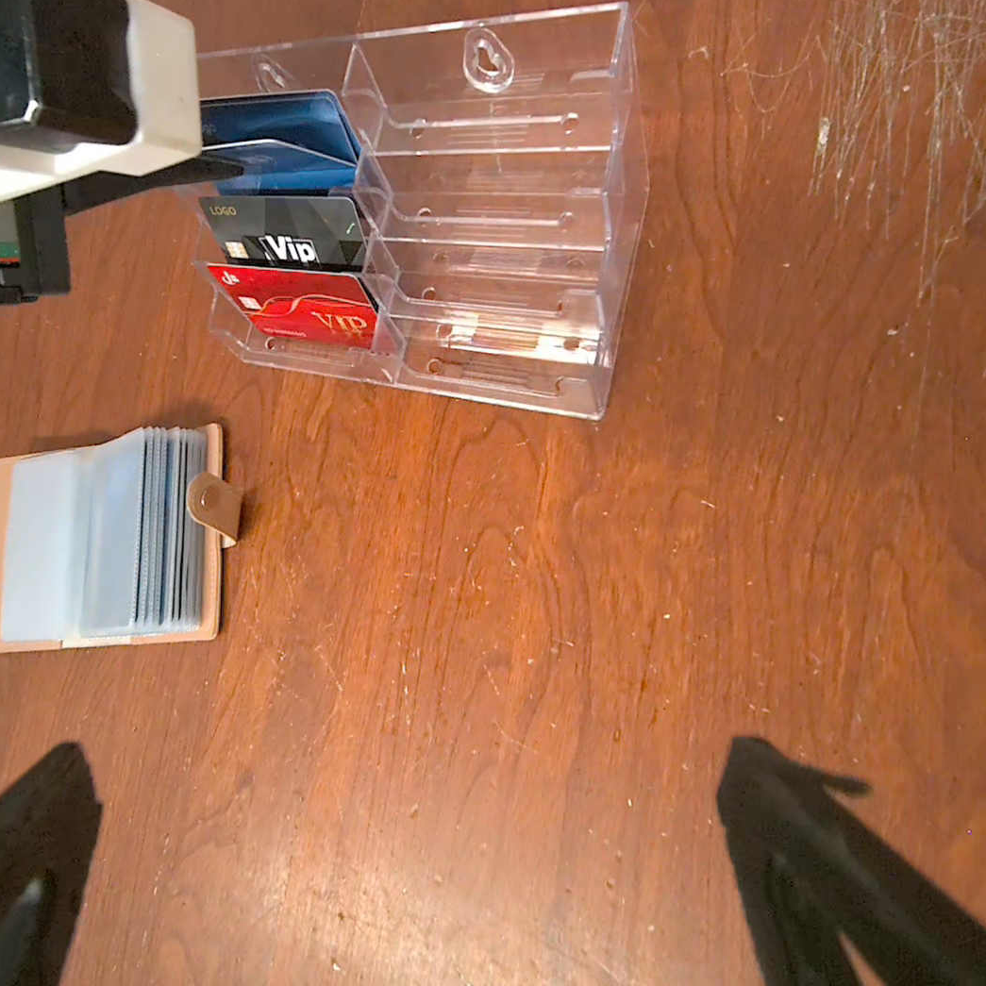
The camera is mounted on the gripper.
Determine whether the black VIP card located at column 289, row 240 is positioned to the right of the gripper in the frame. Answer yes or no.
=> No
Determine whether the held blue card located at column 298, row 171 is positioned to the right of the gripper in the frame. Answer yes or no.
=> No
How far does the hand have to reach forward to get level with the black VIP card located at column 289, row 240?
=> Roughly 21.7 cm
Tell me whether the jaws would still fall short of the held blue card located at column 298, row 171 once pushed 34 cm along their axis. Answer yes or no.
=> No
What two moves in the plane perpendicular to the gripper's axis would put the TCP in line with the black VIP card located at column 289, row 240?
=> 5.6 cm to the left, 2.9 cm up
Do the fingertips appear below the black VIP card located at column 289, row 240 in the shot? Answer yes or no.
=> Yes
